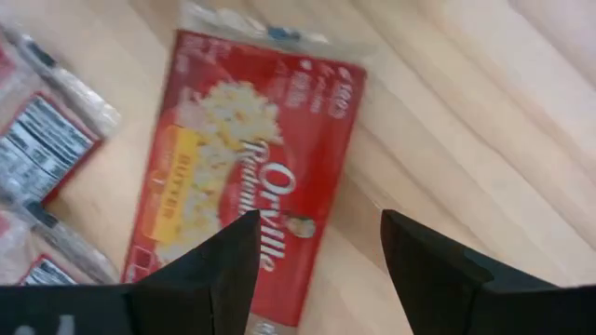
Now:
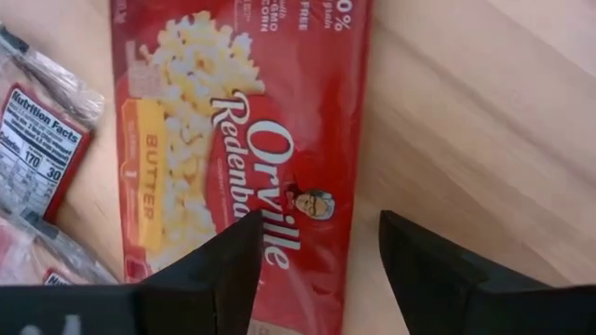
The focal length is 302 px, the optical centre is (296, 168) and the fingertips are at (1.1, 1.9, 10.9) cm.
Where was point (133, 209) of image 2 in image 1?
[153, 209]
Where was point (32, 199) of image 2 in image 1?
[28, 191]
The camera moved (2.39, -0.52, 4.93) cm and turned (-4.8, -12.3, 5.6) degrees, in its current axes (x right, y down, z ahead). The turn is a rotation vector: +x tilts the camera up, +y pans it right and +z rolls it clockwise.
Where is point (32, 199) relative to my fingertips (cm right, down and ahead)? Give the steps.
In image 1: (28, 191)
Lens distortion: small
Corrected for the turn = (28, 191) rotated by (4.8, 12.3, -5.6) degrees = (129, 183)
Shift in x = 129 - 32 = 97 px
Pixels from centre = 129 - 296 = -167 px
Depth = (focal length * move right - pixels from centre * move ahead) / shift = (302 * 2.39 - (-167) * 4.93) / 97 = (721.78 - (-823.31)) / 97 = 1545.09 / 97 = 15.9 cm
Right of the camera: about -14.1 cm
Down from the camera: about 1.6 cm
From the fingertips = (right, down, depth) - fingertips = (-14.1, 1.6, 15.9) - (1.1, 1.9, 10.9) = (-15.2, -0.3, 5.0) cm
Between the fingers? no
